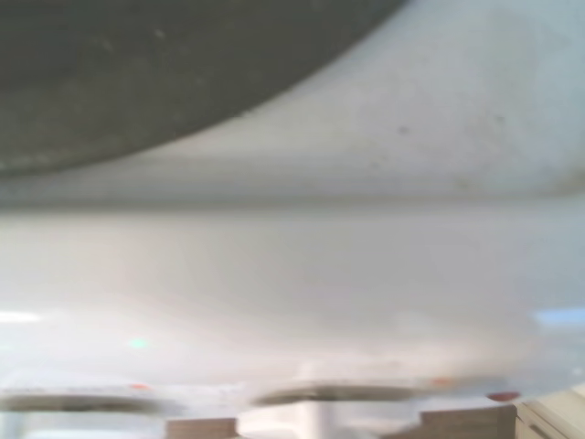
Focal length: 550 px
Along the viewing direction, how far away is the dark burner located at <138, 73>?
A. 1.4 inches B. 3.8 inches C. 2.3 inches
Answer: B
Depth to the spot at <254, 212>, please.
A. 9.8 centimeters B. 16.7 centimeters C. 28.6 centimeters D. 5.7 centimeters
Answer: A
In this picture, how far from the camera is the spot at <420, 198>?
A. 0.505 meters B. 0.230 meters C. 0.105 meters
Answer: C
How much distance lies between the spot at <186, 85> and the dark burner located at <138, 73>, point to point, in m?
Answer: 0.009 meters
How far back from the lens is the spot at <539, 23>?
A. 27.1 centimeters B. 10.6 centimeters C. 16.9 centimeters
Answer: B
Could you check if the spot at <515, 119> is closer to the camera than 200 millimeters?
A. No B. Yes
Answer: B
